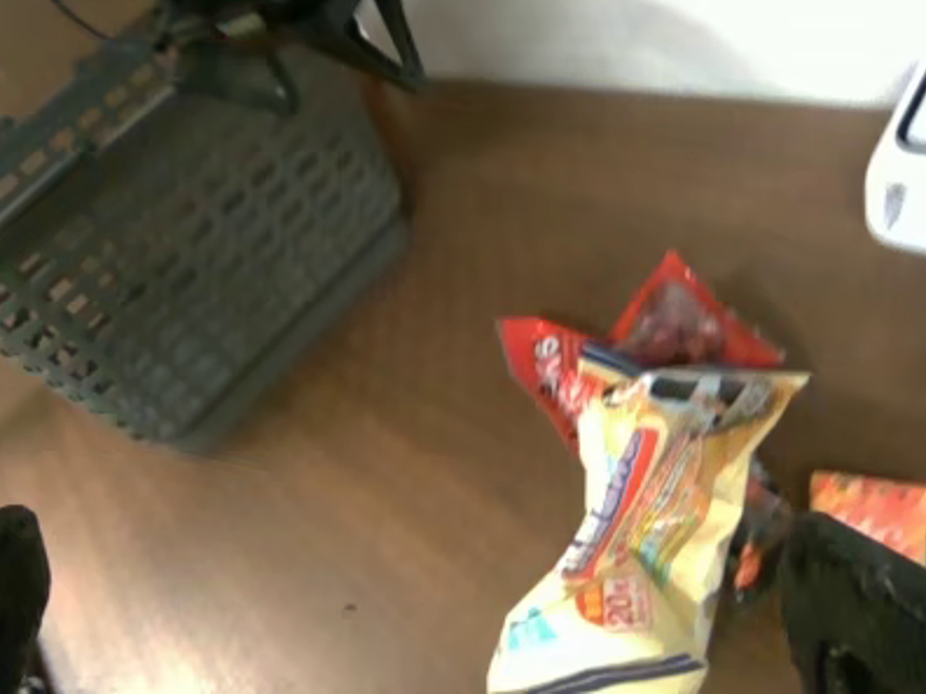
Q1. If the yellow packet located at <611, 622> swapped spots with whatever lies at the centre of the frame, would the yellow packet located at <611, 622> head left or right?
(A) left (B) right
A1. (A)

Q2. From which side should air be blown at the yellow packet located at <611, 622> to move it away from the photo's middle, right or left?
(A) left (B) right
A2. (A)

